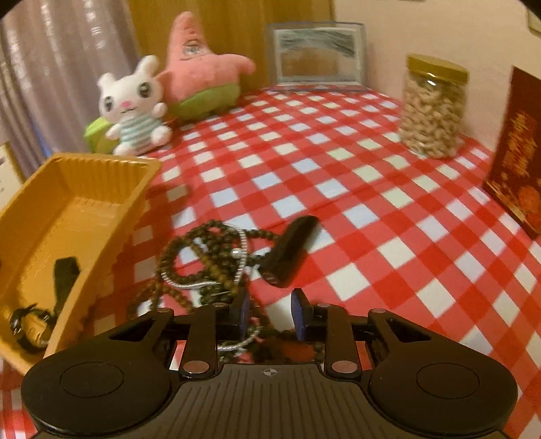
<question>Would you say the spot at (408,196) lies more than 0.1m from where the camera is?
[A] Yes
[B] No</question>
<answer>A</answer>
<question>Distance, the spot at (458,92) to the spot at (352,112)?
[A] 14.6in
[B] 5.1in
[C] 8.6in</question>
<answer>C</answer>
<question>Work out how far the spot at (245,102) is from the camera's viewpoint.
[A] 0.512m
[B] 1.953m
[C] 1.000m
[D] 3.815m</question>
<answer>A</answer>
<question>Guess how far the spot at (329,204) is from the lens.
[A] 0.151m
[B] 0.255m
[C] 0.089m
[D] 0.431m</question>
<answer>B</answer>
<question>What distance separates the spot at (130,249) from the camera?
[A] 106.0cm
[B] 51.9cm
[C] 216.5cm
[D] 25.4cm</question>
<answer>D</answer>
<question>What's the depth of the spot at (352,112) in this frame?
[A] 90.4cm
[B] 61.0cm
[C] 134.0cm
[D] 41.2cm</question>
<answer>D</answer>
